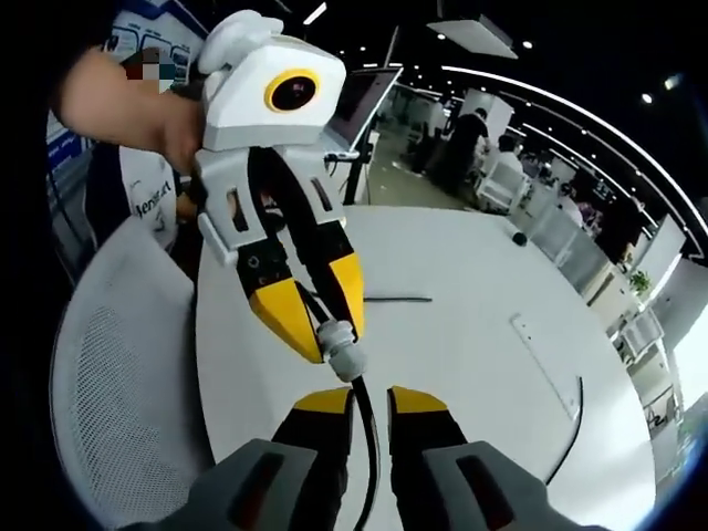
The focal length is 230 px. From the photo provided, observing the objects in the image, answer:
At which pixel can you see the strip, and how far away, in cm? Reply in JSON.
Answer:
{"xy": [542, 349], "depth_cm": 39.2}

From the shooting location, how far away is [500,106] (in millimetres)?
3304

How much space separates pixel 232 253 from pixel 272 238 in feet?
0.069

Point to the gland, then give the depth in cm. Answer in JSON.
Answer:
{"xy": [340, 342], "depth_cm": 11.1}

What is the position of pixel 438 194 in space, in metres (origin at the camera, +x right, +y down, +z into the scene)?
(1.050, -1.127, 3.010)

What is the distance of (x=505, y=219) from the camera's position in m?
0.935

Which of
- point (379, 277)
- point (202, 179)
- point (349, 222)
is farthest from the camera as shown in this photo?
point (349, 222)

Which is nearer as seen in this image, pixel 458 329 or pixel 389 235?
pixel 458 329

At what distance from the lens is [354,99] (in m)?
0.505

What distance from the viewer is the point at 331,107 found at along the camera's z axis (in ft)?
0.343

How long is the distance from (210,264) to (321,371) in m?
0.266

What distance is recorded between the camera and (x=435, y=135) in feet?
10.429

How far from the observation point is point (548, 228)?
869 mm

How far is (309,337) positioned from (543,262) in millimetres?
975

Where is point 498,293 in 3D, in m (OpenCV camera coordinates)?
(0.321, 0.044, 0.491)

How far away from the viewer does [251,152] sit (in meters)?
0.114

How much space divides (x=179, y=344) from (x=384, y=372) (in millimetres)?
289

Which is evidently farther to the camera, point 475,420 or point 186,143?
point 475,420

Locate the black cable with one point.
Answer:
[372, 444]

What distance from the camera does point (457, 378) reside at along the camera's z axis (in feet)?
1.017
